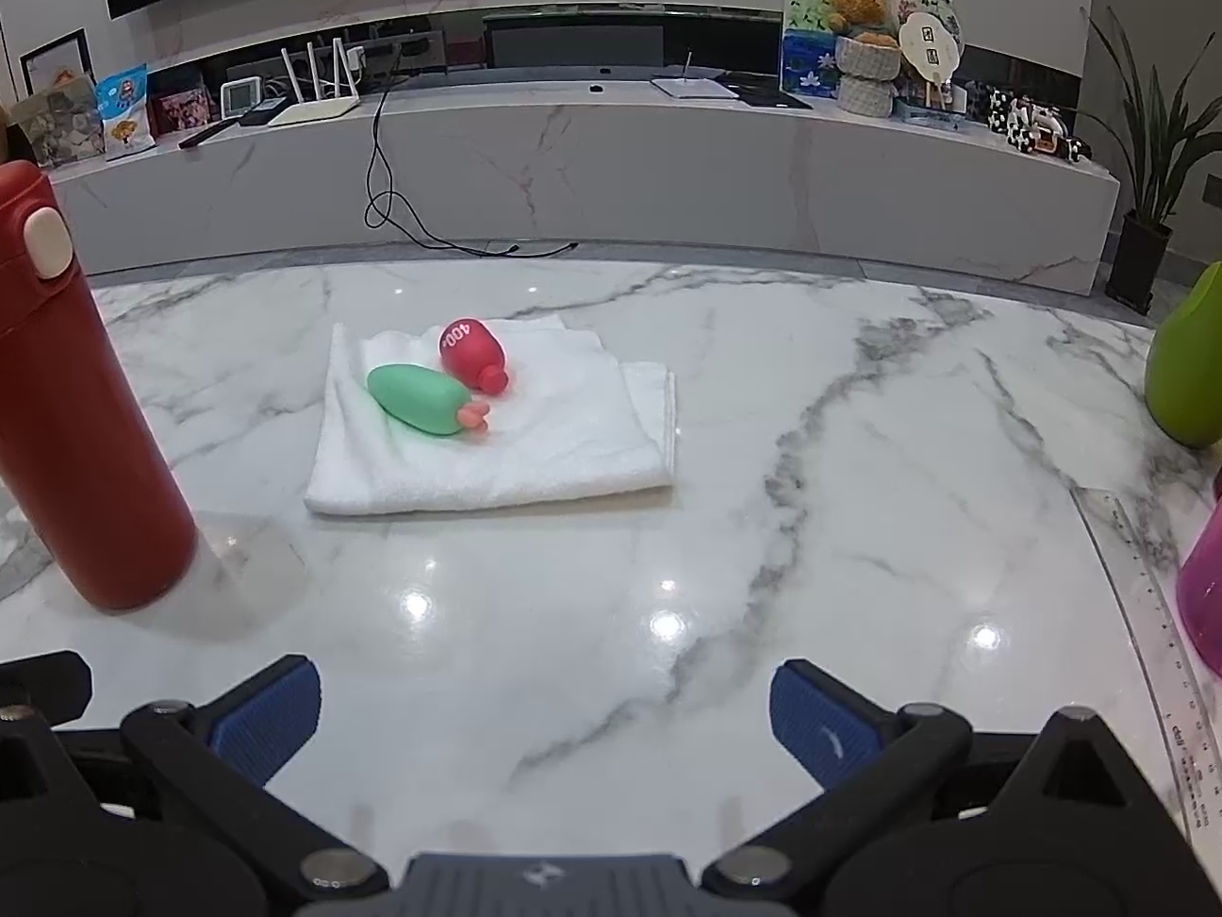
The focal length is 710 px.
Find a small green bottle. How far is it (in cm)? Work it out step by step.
Position in the image: (420, 399)
Endpoints: (418, 428), (437, 372)
Size in pixels = √((437 - 418)² + (428 - 372)²) = 59 px
Actual size ≈ 2.6 cm
Depth = focal length · actual size / size in pixels = 710 · 2.6 / 59 = 31.3 cm
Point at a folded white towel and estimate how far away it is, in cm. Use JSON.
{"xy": [504, 435], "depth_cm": 30.5}
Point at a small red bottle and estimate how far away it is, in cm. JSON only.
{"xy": [473, 355], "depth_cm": 32.6}
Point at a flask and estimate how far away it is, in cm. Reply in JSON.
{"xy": [42, 397], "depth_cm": 19.0}
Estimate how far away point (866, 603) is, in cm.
24.2
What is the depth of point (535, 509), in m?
0.288
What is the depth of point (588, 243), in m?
1.426
